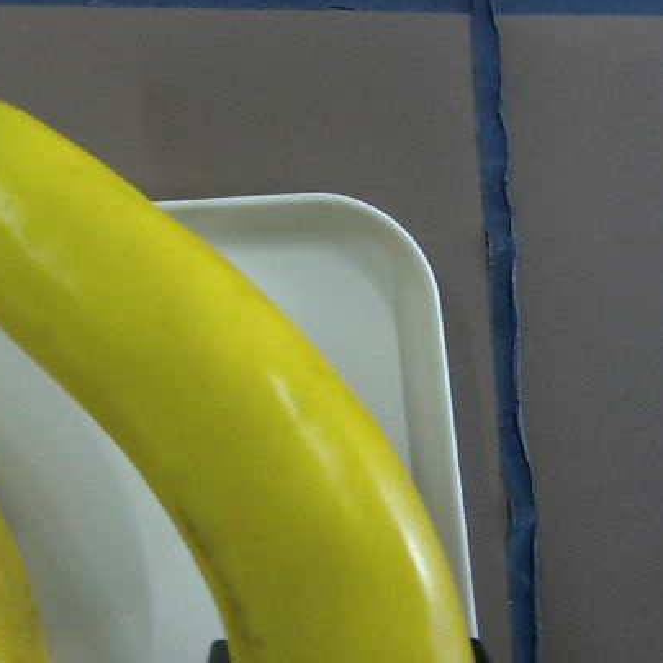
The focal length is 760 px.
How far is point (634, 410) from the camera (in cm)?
23.1
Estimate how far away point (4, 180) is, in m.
0.132
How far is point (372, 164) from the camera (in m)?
0.239
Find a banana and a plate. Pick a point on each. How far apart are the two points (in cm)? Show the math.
Banana: at (287, 491), depth ~ 11.3 cm
Plate: at (120, 588), depth ~ 21.1 cm
Offset in the image plane ~ 7.2 cm
Depth offset = 21.1 - 11.3 = 9.8 cm
Distance = sqrt(offset in the image plane**2 + depth offset**2) = sqrt(7.2**2 + 9.8**2) = 12.2 cm
